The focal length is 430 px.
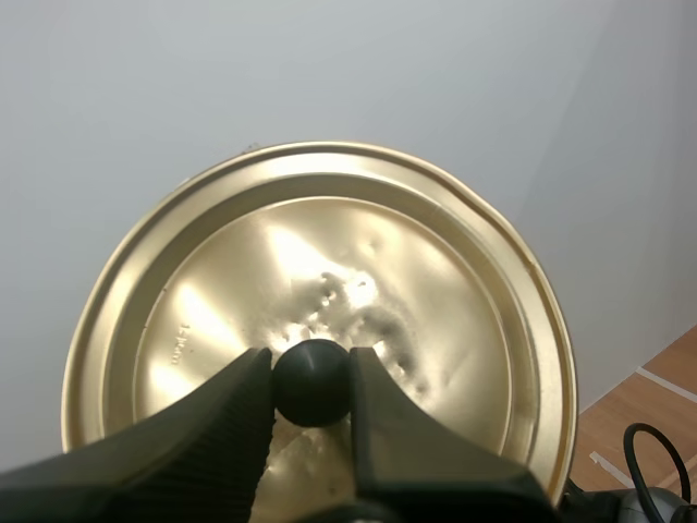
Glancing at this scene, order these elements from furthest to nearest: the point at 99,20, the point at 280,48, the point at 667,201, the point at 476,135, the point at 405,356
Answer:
the point at 667,201 > the point at 476,135 > the point at 280,48 > the point at 99,20 > the point at 405,356

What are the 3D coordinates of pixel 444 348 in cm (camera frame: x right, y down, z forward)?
(3.1, 3.1, 14.9)

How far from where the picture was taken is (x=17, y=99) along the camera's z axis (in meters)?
0.324

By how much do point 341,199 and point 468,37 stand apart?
373 mm

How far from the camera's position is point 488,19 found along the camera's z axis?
17.55 inches

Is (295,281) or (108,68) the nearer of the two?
(295,281)

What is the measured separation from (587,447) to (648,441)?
0.252 ft

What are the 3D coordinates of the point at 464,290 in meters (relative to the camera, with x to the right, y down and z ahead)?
(0.039, 0.011, 0.153)

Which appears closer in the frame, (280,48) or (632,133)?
(280,48)

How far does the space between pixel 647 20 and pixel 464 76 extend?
26.7 centimetres

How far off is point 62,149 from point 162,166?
0.247ft

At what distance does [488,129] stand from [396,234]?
37.5 cm

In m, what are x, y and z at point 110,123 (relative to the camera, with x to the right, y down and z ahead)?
(-0.204, -0.114, 0.349)

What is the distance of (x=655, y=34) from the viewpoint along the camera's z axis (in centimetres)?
52.4

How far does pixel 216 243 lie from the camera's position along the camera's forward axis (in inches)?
6.24

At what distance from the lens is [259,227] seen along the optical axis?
159 millimetres

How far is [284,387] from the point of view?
12.2cm

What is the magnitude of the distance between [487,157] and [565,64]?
0.479ft

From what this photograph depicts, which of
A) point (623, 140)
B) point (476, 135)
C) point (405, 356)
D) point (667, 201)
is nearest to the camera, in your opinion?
point (405, 356)

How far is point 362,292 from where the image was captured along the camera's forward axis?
15.3cm

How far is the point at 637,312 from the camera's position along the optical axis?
0.646 metres

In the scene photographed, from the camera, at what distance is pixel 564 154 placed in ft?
1.724

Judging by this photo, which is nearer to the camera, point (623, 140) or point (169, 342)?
point (169, 342)
